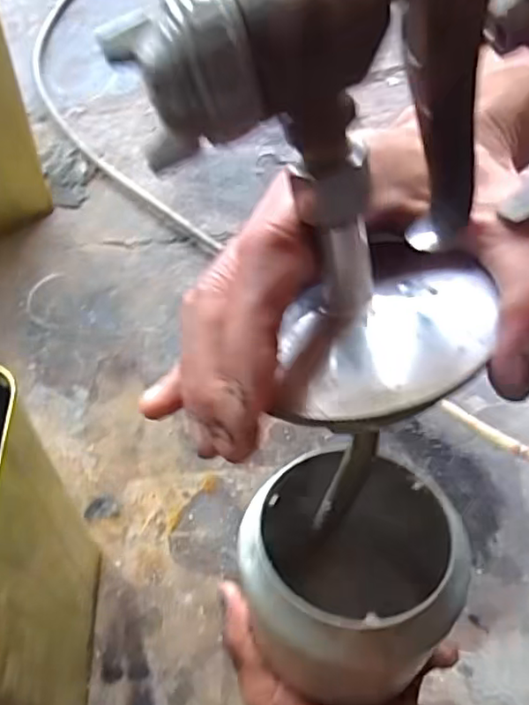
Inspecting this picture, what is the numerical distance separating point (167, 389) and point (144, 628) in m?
0.340

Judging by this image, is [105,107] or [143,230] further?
[105,107]

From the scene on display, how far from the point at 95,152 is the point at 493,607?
2.350ft

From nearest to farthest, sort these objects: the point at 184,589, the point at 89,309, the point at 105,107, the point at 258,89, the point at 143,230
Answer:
the point at 258,89 < the point at 184,589 < the point at 89,309 < the point at 143,230 < the point at 105,107

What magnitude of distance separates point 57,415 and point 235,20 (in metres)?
0.508

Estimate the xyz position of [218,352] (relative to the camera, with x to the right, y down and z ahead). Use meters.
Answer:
(-0.015, 0.001, 0.181)

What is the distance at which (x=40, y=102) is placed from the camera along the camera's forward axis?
88.9 cm

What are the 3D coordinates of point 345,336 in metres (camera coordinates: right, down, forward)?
(0.023, -0.004, 0.183)

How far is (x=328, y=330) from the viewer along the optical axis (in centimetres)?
18.6

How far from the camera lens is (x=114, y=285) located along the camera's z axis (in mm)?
679

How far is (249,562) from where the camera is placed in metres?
0.257

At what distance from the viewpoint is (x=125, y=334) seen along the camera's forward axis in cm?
64.5

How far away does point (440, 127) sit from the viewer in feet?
0.547

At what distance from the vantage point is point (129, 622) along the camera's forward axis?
46.3 centimetres

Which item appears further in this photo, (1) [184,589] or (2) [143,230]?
(2) [143,230]

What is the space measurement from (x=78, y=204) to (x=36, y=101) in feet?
0.791

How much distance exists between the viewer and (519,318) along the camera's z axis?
0.565ft

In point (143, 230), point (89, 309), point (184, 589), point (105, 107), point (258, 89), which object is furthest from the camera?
point (105, 107)

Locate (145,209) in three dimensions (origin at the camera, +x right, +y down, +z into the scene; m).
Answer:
(-0.155, -0.178, 0.771)

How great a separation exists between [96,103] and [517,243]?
0.868m

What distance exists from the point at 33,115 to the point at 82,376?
48.7cm

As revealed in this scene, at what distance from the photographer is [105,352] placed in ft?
2.055

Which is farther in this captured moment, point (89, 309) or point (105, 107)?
point (105, 107)
